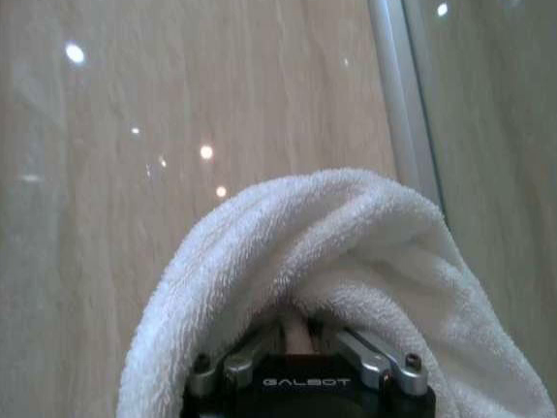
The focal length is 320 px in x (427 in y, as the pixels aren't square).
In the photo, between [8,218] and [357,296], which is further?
[8,218]

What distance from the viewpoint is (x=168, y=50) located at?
0.28m

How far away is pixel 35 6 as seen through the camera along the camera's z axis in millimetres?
278

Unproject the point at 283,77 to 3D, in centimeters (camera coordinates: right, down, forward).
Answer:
(0.4, -8.9, 28.6)

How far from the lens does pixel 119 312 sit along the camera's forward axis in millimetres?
238

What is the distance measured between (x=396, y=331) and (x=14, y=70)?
0.33m

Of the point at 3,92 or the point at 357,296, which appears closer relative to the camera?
the point at 357,296

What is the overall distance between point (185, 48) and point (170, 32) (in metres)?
0.02

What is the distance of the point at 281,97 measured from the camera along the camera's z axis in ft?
0.93

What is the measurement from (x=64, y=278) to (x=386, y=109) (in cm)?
28.6

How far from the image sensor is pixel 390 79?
11.24 inches

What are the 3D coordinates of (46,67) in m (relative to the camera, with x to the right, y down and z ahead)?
(-0.197, -0.090, 0.268)

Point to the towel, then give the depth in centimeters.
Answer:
(305, 230), 14.6 centimeters

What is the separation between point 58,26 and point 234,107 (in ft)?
0.53

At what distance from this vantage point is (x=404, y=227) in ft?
0.52

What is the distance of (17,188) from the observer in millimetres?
250

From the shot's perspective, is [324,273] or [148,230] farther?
[148,230]

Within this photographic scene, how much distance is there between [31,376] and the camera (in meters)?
0.23
